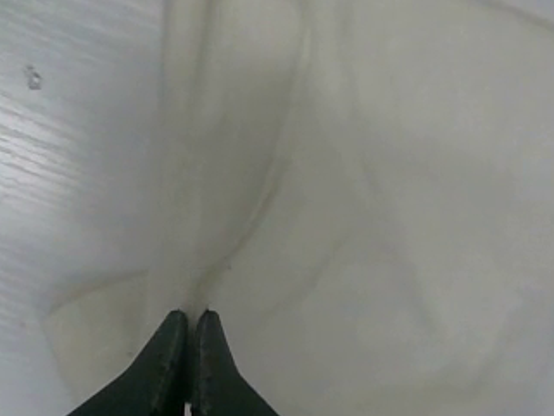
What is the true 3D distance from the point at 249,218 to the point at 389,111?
about 6.2 centimeters
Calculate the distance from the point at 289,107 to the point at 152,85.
about 4.7 centimeters
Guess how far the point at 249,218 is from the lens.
about 23.8 centimeters
